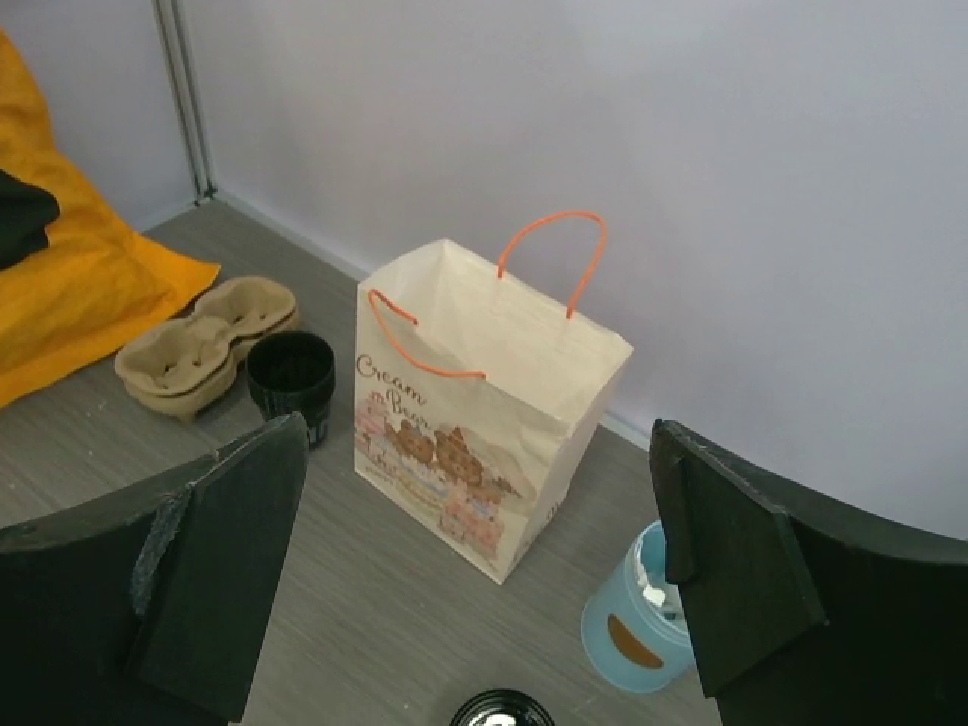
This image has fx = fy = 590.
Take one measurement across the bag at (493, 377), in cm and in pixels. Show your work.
True size ≈ 31.3 cm
Edges: (488, 573), (496, 266)
Apparent size = √((496 − 488)² + (573 − 266)²) = 307 px
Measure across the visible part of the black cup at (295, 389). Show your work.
True size ≈ 8.1 cm
Edges: (250, 389), (333, 389)
Apparent size = 333 − 250 = 83 px
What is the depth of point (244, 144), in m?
0.926
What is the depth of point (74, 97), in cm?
79.1
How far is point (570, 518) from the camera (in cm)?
68.6
